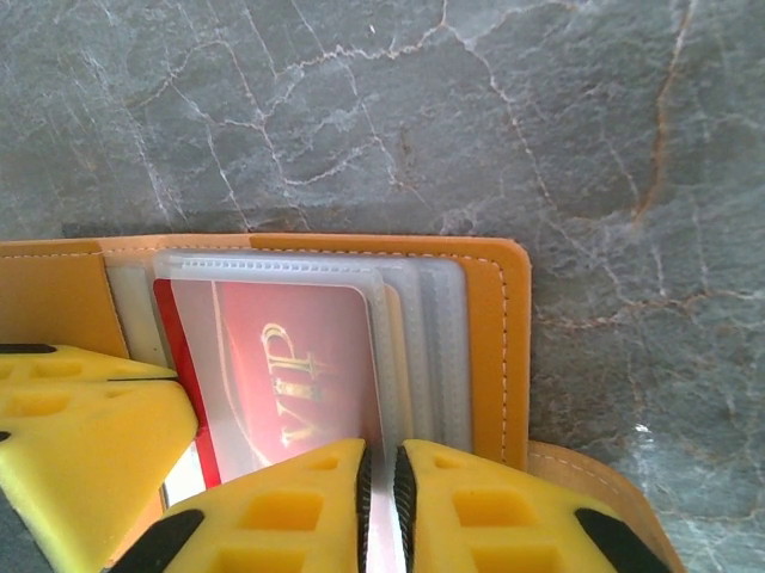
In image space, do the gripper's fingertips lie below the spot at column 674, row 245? Yes.
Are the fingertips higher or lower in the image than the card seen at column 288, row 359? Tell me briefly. In the image, the fingertips appear lower than the card seen at column 288, row 359.
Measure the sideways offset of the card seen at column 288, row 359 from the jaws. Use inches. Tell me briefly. Something like 0.8 inches left.
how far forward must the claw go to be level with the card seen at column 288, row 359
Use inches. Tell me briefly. Something like 0.4 inches.
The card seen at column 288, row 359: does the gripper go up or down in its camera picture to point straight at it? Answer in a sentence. Nudge it up.
